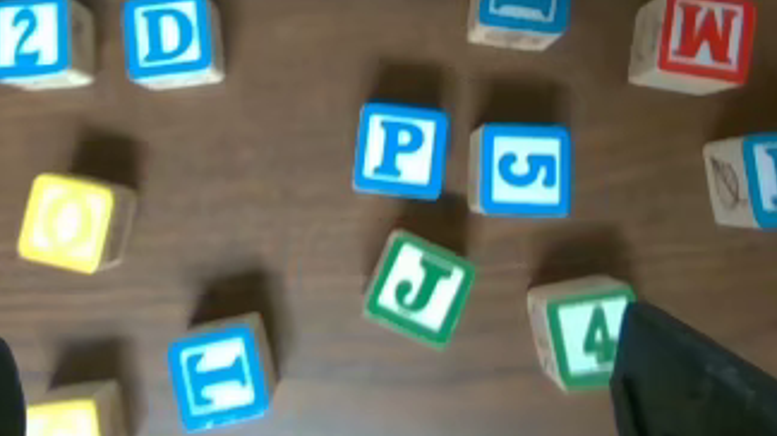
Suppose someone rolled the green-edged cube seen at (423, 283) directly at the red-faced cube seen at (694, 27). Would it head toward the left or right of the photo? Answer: Right
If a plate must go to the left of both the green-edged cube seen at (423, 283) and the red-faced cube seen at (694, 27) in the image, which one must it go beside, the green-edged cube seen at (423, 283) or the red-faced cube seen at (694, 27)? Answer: The green-edged cube
